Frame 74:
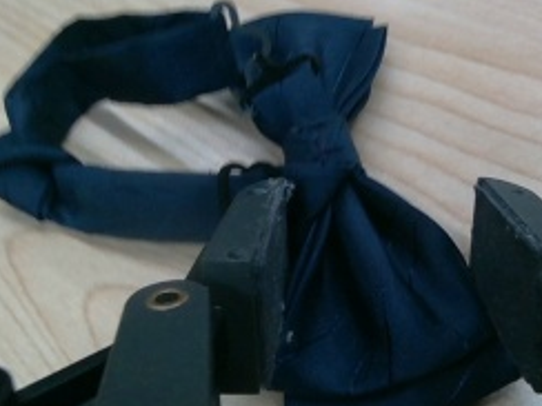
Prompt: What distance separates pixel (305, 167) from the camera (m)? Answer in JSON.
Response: {"result_m": 0.102}

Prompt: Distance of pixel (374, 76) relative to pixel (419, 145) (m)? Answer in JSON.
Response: {"result_m": 0.023}

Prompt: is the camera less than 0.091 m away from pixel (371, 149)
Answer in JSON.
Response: {"result": false}

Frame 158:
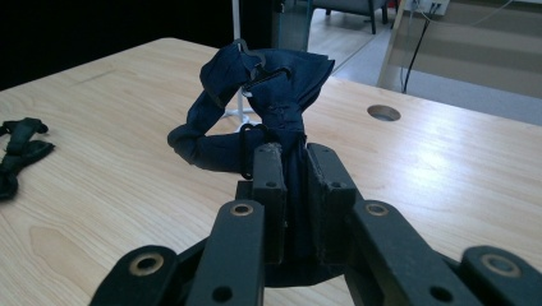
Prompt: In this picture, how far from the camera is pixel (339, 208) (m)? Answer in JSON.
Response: {"result_m": 0.075}

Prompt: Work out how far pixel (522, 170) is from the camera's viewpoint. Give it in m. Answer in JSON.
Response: {"result_m": 0.322}

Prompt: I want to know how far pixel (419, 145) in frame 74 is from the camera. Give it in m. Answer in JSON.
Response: {"result_m": 0.125}

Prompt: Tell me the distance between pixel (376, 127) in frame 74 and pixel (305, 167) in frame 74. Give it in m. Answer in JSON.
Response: {"result_m": 0.037}

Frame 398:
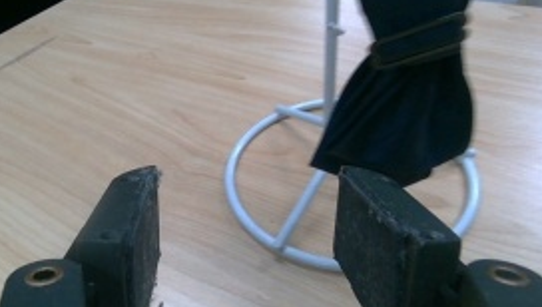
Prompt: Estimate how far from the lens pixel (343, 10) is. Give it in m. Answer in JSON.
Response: {"result_m": 0.412}

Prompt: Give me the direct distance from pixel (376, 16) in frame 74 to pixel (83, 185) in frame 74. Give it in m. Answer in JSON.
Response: {"result_m": 0.103}

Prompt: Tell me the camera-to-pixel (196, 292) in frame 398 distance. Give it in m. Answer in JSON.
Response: {"result_m": 0.200}

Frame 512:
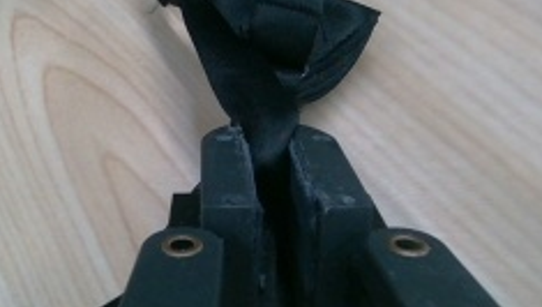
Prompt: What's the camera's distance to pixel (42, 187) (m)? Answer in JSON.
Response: {"result_m": 0.122}

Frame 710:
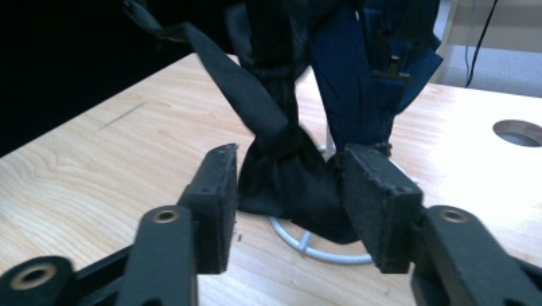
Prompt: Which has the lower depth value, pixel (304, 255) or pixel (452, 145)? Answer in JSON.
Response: {"result": "pixel (304, 255)"}

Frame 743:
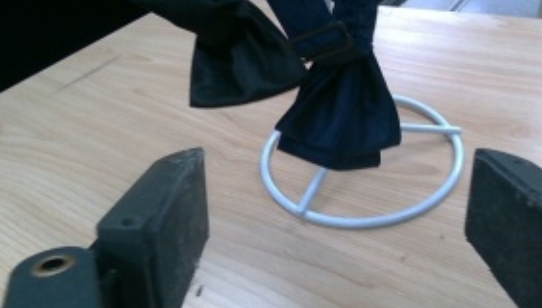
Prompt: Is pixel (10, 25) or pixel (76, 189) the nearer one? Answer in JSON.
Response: {"result": "pixel (76, 189)"}

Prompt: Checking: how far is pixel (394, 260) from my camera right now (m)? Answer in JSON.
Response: {"result_m": 0.214}

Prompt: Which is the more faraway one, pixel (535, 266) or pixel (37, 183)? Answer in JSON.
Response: {"result": "pixel (37, 183)"}

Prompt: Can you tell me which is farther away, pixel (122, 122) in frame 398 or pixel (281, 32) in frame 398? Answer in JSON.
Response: {"result": "pixel (281, 32) in frame 398"}

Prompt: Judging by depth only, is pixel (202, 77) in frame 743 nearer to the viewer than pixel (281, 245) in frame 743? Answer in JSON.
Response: {"result": true}

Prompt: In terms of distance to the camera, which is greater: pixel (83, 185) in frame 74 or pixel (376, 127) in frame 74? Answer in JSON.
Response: {"result": "pixel (376, 127) in frame 74"}

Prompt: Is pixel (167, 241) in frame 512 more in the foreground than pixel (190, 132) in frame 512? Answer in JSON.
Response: {"result": true}

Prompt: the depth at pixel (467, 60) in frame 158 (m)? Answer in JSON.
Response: {"result_m": 1.233}

